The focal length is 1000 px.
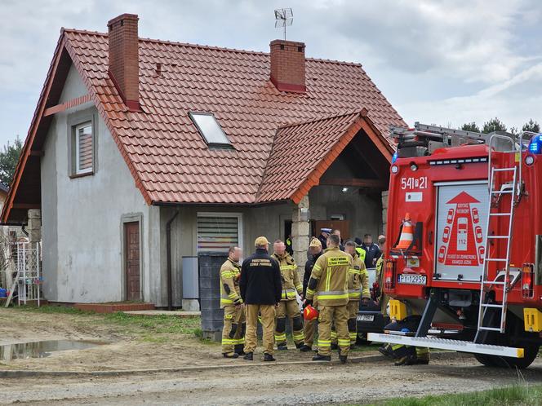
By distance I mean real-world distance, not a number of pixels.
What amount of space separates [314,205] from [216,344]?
864 centimetres

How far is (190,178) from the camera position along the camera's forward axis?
2270cm

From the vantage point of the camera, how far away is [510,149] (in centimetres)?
1242

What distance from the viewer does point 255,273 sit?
14516 millimetres

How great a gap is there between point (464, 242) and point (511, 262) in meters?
0.97

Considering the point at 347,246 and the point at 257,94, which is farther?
the point at 257,94

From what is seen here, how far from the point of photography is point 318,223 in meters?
24.5

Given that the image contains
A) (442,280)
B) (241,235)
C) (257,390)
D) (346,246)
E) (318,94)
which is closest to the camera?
(257,390)

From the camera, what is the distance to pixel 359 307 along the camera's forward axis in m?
15.9

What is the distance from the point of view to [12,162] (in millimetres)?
61969

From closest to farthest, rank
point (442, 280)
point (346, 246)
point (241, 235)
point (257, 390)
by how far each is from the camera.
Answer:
point (257, 390) → point (442, 280) → point (346, 246) → point (241, 235)

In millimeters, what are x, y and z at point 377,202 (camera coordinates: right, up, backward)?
(2729, 10, -25703)

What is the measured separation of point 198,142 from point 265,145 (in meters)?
2.00

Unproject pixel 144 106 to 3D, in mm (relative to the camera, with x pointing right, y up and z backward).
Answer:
(-3038, 2330, -24172)

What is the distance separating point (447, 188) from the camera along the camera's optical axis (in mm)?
13352

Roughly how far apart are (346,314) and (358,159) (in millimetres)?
10165

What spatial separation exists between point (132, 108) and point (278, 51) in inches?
232

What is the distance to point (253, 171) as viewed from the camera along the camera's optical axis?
2400 centimetres

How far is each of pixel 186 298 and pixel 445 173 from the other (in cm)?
1021

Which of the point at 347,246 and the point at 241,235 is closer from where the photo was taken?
the point at 347,246

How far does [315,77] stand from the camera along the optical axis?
29.4 metres

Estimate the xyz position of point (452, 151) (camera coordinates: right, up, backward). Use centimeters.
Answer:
(242, 69, -1336)

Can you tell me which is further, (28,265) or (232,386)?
(28,265)
